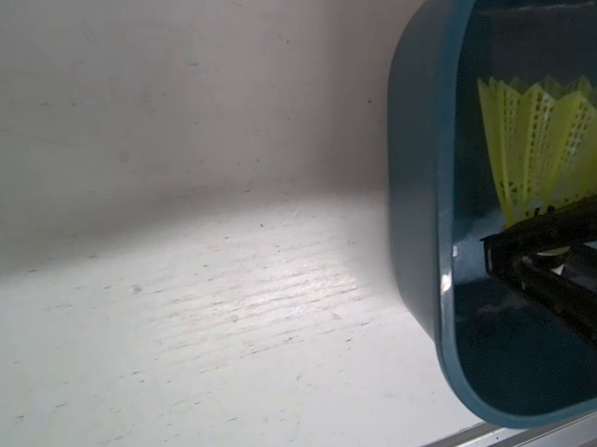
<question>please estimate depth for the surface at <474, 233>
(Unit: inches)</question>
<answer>About 7.4 in.</answer>
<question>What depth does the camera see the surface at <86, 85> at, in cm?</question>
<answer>It's roughly 15.0 cm from the lens.</answer>
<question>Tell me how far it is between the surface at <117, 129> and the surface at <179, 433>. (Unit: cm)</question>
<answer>12.1 cm</answer>
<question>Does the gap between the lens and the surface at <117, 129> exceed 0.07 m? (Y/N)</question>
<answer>Y</answer>
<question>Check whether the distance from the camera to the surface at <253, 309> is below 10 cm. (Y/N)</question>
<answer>N</answer>
